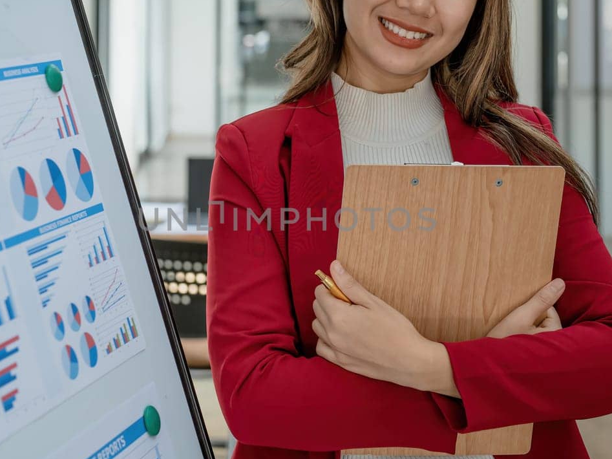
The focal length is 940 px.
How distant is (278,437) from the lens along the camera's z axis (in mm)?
1045

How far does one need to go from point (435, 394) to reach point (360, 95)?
42cm

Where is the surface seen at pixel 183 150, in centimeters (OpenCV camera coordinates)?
(-107, -69, 825)

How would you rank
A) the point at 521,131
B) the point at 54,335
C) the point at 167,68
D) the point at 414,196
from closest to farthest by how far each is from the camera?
the point at 54,335
the point at 414,196
the point at 521,131
the point at 167,68

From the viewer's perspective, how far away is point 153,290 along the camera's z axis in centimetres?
104

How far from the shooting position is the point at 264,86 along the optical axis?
793 centimetres

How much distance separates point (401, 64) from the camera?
1.17 meters

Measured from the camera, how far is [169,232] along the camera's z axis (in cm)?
324

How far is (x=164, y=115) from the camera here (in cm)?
818

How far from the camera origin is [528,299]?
3.54 feet

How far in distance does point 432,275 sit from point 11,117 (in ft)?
1.57

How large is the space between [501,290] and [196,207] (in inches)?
92.2

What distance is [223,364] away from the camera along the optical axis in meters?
1.08

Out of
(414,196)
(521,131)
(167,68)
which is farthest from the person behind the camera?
(167,68)

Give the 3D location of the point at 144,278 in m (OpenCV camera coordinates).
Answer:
(-0.18, 0.05, 1.02)

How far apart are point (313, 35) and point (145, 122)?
7032mm

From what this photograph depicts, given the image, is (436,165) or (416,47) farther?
(416,47)

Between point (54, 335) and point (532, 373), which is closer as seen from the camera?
point (54, 335)

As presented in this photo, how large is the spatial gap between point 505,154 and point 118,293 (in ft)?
1.78

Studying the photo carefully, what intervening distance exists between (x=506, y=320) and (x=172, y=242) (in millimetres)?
2062

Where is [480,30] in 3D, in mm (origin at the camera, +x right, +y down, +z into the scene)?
(234, -266, 1265)

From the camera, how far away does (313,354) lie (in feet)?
3.83

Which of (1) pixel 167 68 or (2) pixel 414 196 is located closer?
(2) pixel 414 196
